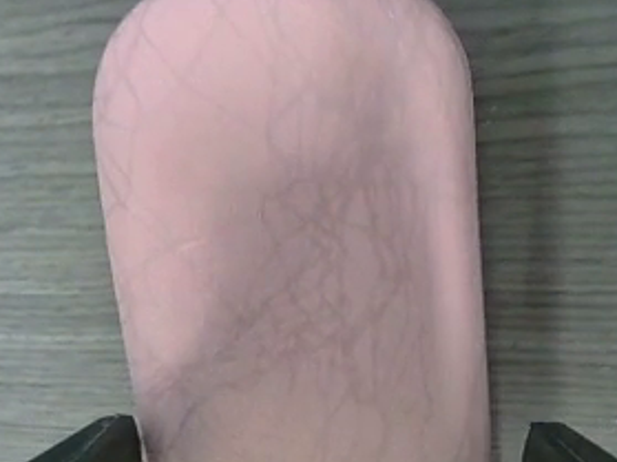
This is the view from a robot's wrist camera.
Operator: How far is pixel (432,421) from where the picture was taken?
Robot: approx. 13.4 centimetres
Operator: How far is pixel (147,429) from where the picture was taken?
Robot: approx. 14.7 centimetres
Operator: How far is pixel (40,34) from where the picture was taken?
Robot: approx. 17.4 centimetres
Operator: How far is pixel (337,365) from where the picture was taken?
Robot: approx. 13.2 centimetres
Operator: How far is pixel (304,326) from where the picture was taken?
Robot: approx. 13.1 centimetres
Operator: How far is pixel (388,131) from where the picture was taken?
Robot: approx. 12.7 centimetres
